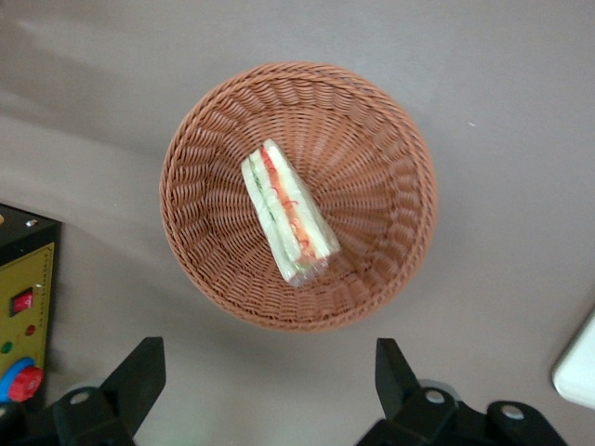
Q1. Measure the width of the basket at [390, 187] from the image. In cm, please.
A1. Maybe 28.9 centimeters.

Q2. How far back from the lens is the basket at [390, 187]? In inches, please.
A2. 16.1 inches.

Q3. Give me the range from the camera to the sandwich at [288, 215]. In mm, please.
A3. 338 millimeters.

